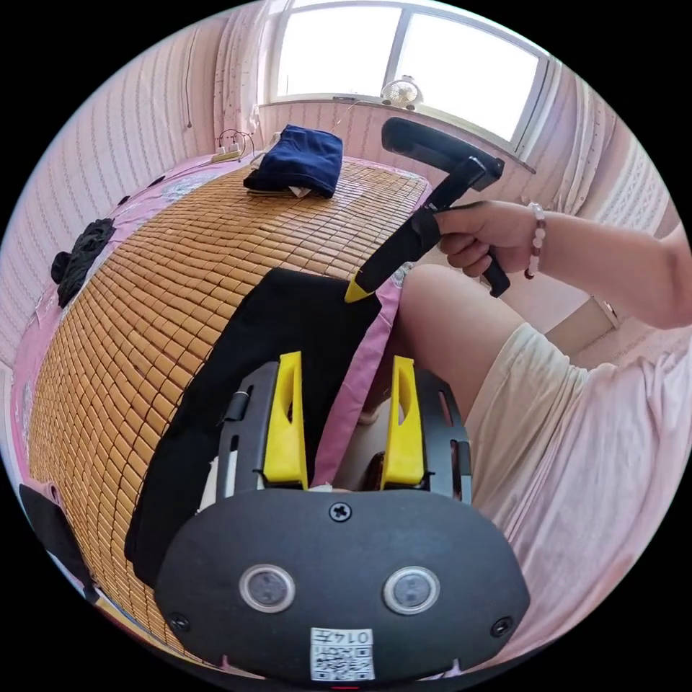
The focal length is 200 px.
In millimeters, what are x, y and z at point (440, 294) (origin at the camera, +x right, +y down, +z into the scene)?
(152, -97, 310)

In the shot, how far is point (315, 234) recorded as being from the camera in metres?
0.420

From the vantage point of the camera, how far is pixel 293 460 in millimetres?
64

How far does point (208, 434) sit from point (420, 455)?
25.9cm

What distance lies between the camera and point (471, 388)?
0.760ft

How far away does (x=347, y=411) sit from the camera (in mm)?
285

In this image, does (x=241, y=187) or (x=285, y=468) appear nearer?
(x=285, y=468)

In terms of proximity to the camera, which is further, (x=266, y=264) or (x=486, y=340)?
(x=266, y=264)

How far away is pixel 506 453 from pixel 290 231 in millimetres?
563

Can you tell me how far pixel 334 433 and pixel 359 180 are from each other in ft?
2.898

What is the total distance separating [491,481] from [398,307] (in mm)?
336

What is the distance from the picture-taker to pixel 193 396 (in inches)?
8.67

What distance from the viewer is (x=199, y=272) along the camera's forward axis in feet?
1.111

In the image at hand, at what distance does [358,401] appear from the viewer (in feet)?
0.985

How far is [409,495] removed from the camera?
4.9 centimetres

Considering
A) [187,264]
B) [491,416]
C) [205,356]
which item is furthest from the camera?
[187,264]

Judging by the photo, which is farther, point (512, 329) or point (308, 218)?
point (308, 218)

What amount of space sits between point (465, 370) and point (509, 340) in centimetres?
7.3

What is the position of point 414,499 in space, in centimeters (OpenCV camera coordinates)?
(1.9, 4.2, 4.8)

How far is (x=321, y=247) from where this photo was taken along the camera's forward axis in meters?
0.399

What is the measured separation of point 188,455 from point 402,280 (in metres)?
0.488

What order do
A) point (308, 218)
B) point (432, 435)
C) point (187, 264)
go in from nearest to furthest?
1. point (432, 435)
2. point (187, 264)
3. point (308, 218)

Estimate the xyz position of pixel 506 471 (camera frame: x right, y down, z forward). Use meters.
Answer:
(0.166, 0.126, 0.153)
